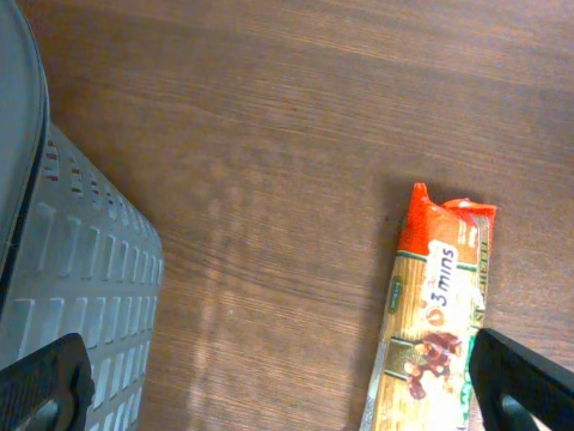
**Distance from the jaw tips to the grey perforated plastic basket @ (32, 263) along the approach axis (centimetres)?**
5.5

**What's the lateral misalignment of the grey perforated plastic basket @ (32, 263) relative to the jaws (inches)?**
left: 3.8

